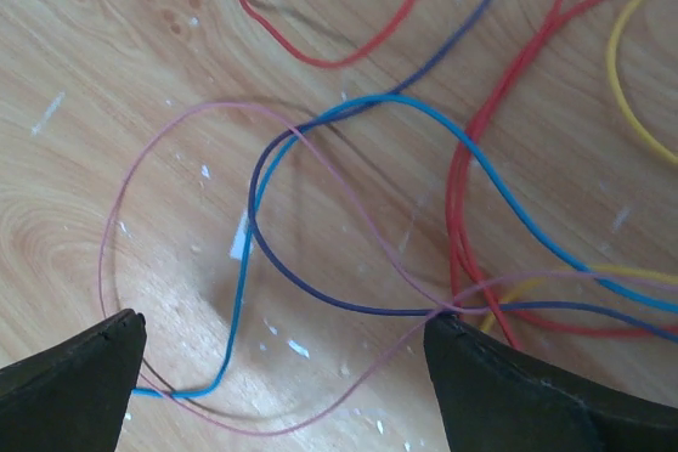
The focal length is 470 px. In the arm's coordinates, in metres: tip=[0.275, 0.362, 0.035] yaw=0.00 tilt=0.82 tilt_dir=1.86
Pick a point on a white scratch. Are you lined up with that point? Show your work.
White scratch: at (52, 107)
Going straight down, the gripper lands at: (281, 311)
Offset right in the picture ≈ -0.092 m
Offset up in the picture ≈ 0.074 m
Picture right, in the arm's axes = (cos(yaw), sin(yaw)) = (cos(0.00), sin(0.00)) = (1.000, 0.000)
Picture up, in the arm's axes = (-sin(yaw), cos(yaw)) = (0.000, 1.000)
Move = offset right × picture right + offset up × picture up = -0.092 × (1.000, 0.000) + 0.074 × (0.000, 1.000) = (-0.092, 0.074) m
Goal = tip + move = (0.275, 0.362) + (-0.092, 0.074) = (0.183, 0.436) m
Distance to move = √((-0.092)² + 0.074²) = 0.118 m
Lined up (within 0.02 m)? 0.118 ≥ 0.02, so no
